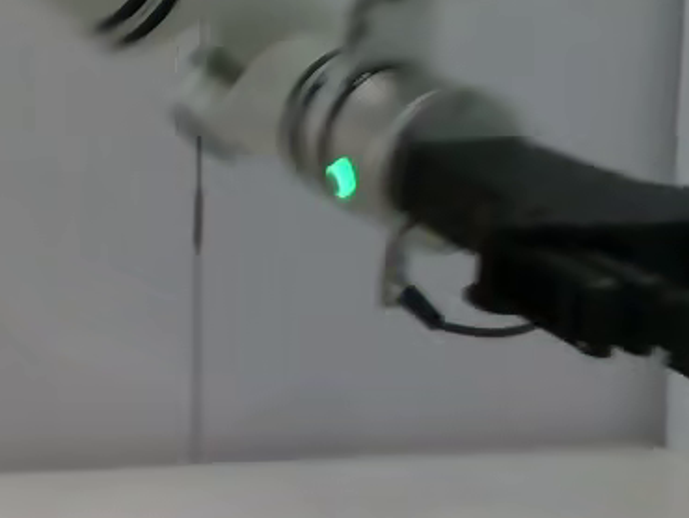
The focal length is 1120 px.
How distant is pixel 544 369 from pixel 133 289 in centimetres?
33.4

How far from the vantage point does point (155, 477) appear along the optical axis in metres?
0.800

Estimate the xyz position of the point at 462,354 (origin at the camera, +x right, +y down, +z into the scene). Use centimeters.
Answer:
(9.2, 7.5, 88.2)

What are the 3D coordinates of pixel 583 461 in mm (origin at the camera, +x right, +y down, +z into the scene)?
(187, 158, 898)

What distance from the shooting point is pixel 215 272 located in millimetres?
810

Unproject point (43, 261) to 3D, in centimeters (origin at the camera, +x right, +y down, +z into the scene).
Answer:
(-20.9, 0.2, 77.7)

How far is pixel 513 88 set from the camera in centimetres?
85.2

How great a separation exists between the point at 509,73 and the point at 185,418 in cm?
35.2

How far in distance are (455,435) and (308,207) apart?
0.724 feet

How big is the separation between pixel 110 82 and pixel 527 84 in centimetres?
31.2

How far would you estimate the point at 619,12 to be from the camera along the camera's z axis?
2.851ft

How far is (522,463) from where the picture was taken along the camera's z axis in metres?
0.883

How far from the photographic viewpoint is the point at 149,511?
73.6 centimetres

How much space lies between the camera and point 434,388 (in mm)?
880

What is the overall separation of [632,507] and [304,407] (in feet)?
0.796

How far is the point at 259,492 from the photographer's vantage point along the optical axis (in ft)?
2.569

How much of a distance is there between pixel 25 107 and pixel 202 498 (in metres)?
0.290

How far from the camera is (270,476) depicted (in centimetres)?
81.5
